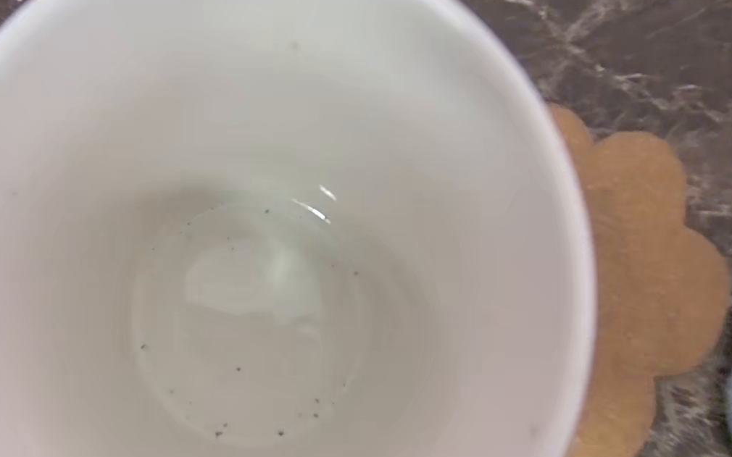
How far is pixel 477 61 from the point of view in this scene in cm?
7.0

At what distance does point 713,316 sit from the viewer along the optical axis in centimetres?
20.7

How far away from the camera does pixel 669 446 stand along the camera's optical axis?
0.660ft

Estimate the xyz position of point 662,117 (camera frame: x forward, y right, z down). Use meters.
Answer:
(0.228, 0.108, -0.037)

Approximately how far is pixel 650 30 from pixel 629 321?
0.357 ft

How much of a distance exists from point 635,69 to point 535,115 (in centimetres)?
18.5

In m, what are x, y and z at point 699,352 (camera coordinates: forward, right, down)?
(0.203, 0.114, 0.043)

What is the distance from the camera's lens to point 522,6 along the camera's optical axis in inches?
9.07

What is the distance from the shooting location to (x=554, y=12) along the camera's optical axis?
23.2 centimetres

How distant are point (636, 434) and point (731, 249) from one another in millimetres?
76

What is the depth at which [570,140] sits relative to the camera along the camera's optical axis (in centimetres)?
21.3

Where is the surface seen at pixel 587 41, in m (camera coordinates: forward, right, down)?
(0.231, 0.082, -0.066)

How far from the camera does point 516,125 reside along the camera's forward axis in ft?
0.232

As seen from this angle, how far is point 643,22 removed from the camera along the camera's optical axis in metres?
0.236

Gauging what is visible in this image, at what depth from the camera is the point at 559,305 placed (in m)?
0.068
